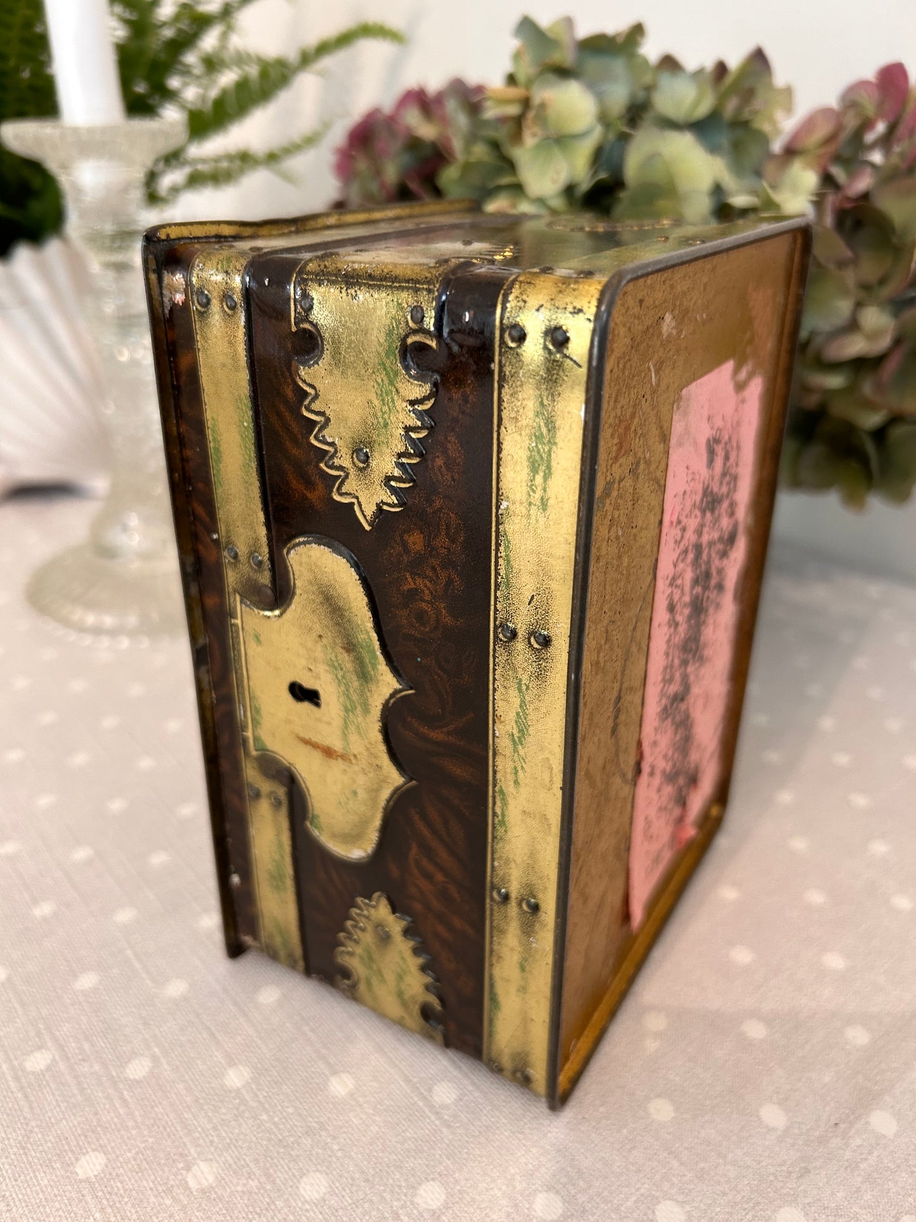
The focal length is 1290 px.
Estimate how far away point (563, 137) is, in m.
0.330
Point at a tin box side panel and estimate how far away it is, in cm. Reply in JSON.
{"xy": [625, 573], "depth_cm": 22.7}
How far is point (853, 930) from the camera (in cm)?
29.6
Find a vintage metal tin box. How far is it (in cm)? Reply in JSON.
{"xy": [469, 589], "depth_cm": 22.3}
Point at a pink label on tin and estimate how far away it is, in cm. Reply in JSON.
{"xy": [693, 619], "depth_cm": 27.2}
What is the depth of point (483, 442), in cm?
21.1
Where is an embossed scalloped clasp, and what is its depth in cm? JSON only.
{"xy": [325, 697], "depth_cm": 25.0}
